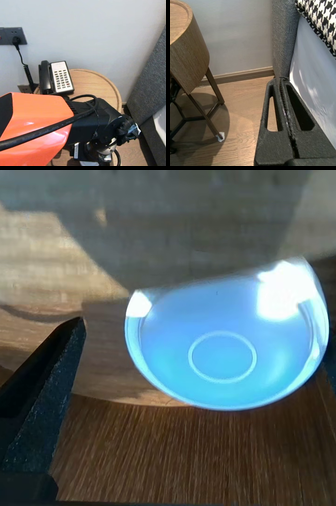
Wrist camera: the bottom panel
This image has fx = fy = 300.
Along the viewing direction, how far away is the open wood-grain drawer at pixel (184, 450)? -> 193 mm.
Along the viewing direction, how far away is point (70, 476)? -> 188 mm.
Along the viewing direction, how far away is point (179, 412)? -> 219 mm.
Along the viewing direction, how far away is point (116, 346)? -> 202 mm.
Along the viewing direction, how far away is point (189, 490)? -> 172 mm.
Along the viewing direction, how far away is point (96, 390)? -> 230 mm.
